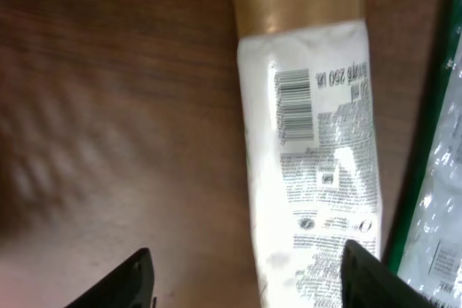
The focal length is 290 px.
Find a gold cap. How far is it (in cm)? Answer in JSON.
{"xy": [264, 16], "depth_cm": 10.3}
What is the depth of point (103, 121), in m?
0.189
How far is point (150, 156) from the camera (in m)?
0.189
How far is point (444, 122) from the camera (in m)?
0.128
